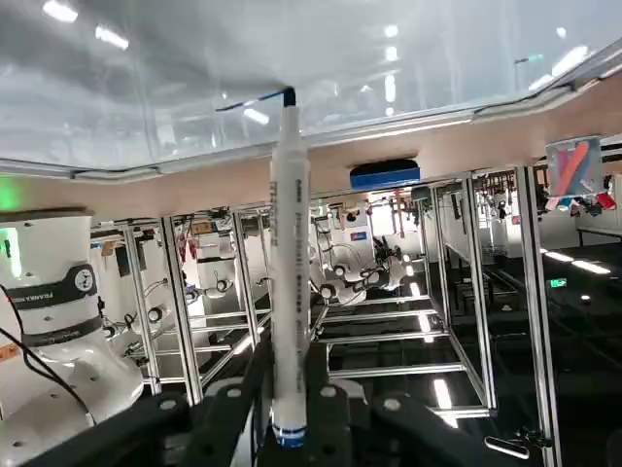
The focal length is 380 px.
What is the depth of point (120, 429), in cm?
9.1
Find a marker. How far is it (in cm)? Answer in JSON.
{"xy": [288, 264], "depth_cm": 13.1}
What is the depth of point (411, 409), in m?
0.100
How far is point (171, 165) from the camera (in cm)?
26.0
